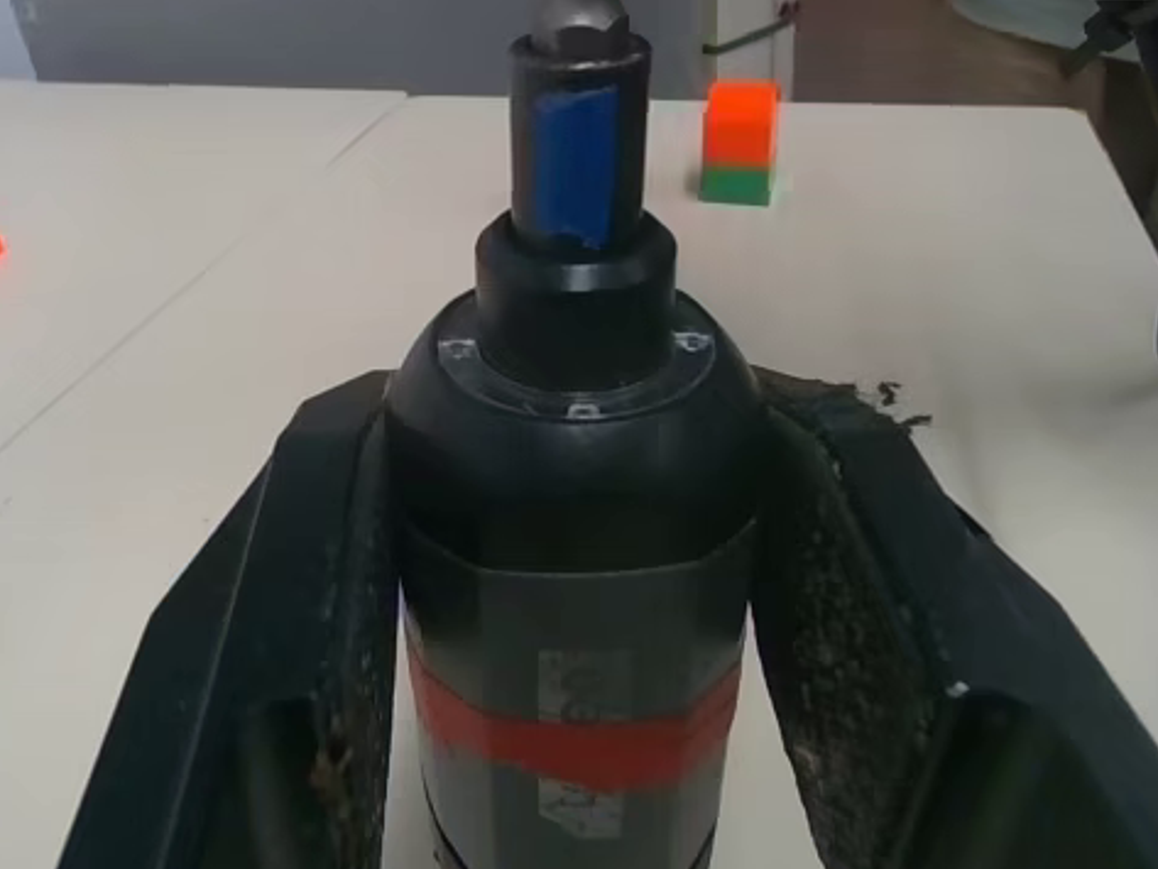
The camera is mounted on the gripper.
[request] With the gripper opened to 6 centimeters, will the small orange brick @ [740, 111] fit between the fingers? Write 1 for yes and 0 for no.
[reply] 1
[request] How far back from the lens is the small orange brick @ [740, 111], in centimeters? Answer in a sentence.
[reply] I'd estimate 46.2 centimeters.
